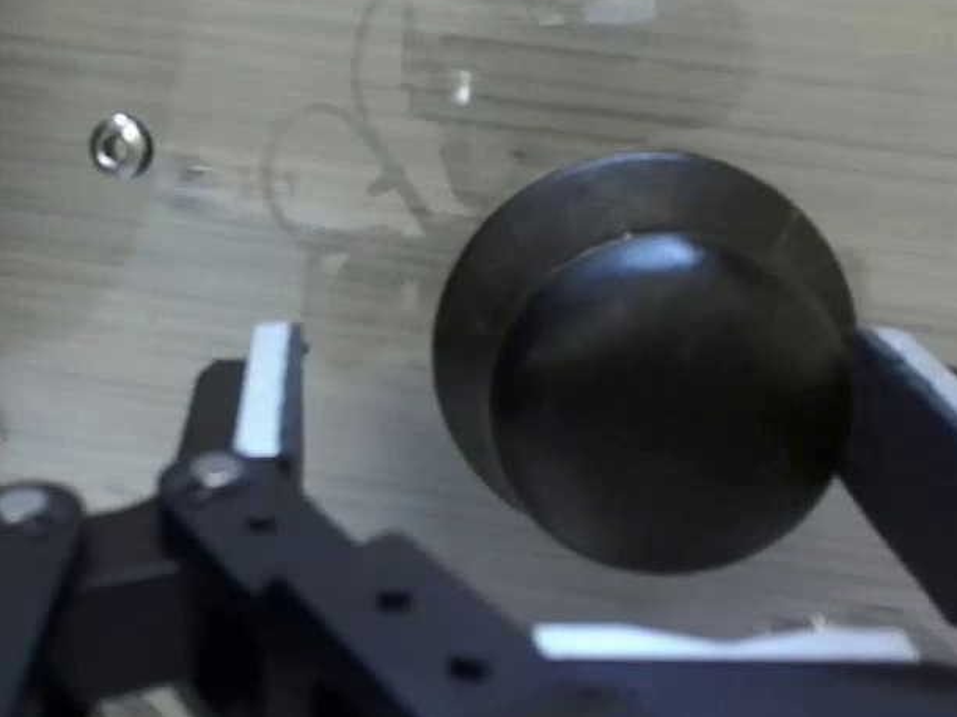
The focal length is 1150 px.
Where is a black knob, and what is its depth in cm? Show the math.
Location: (646, 304)
Endpoints: (632, 568), (652, 153)
Size in pixels = √((652 − 632)² + (568 − 153)²) = 415 px
Actual size ≈ 5.8 cm
Distance = focal length × actual size / size in pixels = 1150 × 5.8 / 415 = 16.1 cm
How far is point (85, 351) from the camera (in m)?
0.213
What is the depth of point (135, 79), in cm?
20.0
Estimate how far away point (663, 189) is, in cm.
16.2
